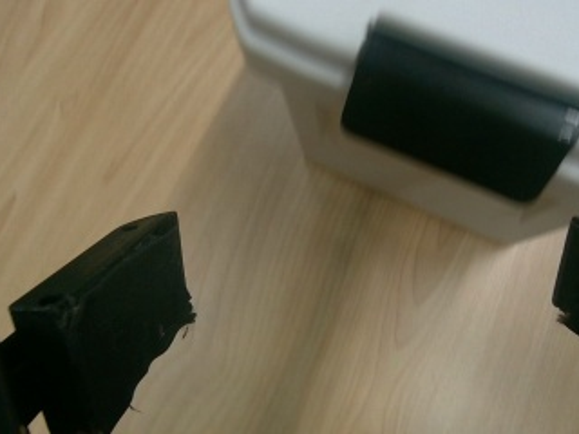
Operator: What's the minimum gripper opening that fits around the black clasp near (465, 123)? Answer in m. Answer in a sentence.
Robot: The true width of the black clasp near (465, 123) is 0.035 m.
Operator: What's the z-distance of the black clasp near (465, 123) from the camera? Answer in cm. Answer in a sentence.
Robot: The black clasp near (465, 123) is at a depth of 11.8 cm.
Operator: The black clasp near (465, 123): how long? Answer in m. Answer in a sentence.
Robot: The estimate for the length of the black clasp near (465, 123) is 0.067 m.
